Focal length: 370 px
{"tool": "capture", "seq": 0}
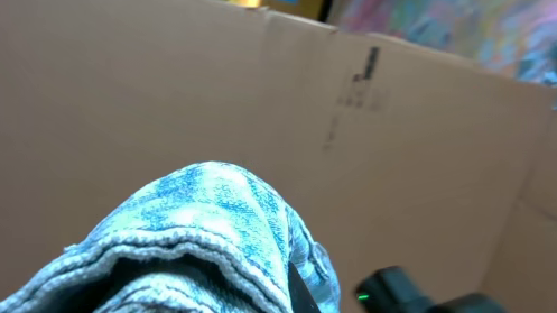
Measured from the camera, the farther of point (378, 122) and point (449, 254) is point (449, 254).
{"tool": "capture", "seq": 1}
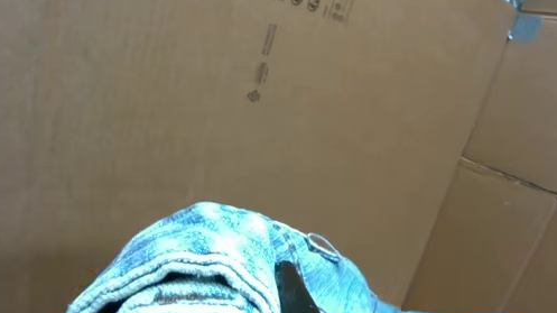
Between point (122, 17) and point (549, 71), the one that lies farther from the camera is point (549, 71).
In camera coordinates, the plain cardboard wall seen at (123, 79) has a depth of 0.259 m.
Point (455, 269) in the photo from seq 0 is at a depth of 1.044 m.
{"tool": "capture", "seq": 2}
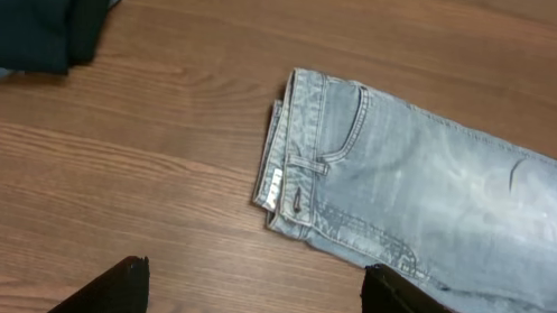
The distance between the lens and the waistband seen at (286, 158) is 0.435 m.
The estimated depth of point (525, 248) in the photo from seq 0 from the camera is 0.993 m.
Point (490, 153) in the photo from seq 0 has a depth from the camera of 0.926 m.
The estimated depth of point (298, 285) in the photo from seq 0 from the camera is 0.077 m.
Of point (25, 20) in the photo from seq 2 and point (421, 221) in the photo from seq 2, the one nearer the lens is point (25, 20) in the photo from seq 2.
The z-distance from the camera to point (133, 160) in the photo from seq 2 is 0.420 m.
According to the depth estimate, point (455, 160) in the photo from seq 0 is 0.895 m from the camera.
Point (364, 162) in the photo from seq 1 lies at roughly 0.541 m from the camera.
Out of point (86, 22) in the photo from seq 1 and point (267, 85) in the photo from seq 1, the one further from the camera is point (267, 85) in the photo from seq 1.
